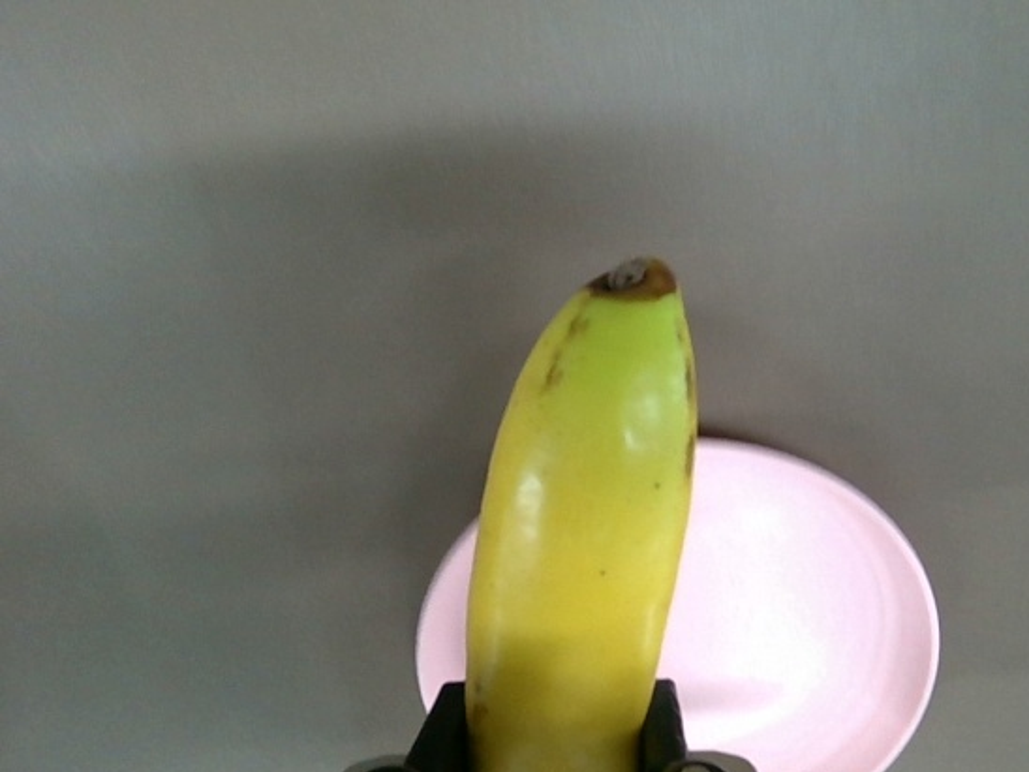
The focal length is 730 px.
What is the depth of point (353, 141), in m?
0.222
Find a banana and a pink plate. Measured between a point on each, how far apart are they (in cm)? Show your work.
Banana: at (590, 468), depth: about 11.9 cm
Pink plate: at (798, 658), depth: about 29.5 cm
Offset across the image: about 11.4 cm
Depth offset = 29.5 - 11.9 = 17.6 cm
Straight-line distance = sqrt(offset across the image^2 + depth offset^2) = sqrt(11.4^2 + 17.6^2) = 21.0 cm
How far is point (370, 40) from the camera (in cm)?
21.0
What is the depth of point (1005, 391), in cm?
25.4
